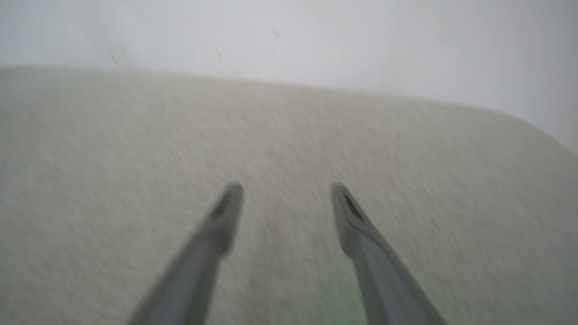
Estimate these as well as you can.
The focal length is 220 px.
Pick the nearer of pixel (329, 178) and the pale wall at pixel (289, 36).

Pixel (329, 178).

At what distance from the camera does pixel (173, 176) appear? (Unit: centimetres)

14.9 cm.

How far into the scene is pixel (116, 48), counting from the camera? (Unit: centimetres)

49.0 cm.

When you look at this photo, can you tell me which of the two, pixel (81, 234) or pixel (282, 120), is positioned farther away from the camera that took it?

Pixel (282, 120).

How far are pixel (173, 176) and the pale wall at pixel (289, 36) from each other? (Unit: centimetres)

38.2 cm.

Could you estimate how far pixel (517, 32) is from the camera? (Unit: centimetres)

36.2 cm.

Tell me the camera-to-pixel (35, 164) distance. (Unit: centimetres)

15.0 cm.

